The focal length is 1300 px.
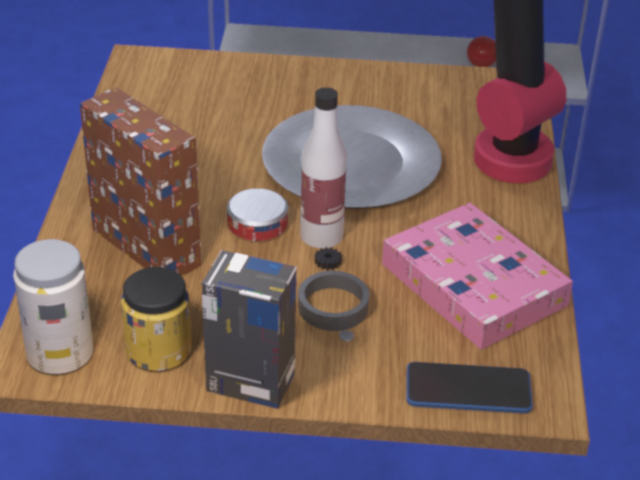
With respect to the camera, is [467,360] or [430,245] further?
[430,245]

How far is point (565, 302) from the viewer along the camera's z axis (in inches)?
66.83

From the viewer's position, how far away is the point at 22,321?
5.071ft

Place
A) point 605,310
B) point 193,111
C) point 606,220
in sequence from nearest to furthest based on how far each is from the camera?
1. point 193,111
2. point 605,310
3. point 606,220

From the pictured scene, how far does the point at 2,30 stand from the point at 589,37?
5.891 feet

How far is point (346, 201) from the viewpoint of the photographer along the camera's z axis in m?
1.853

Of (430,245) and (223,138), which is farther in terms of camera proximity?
(223,138)

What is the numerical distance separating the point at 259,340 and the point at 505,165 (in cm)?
58.3

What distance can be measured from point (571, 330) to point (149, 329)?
54.2 cm

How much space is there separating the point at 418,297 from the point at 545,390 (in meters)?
0.223

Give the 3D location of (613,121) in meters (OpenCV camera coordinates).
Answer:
(0.821, -0.331, 3.624)

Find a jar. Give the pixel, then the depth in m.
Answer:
[156,318], 1.533 m

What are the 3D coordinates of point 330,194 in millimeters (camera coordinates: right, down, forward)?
(14, -61, 1734)

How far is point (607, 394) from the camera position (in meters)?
2.776

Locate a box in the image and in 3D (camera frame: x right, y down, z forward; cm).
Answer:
(476, 274), at (20.3, 4.5, 168.5)

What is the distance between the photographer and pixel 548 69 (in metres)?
1.882

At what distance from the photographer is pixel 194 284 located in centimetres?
172.1

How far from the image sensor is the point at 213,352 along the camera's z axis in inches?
59.85

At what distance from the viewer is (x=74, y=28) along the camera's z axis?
3955 mm
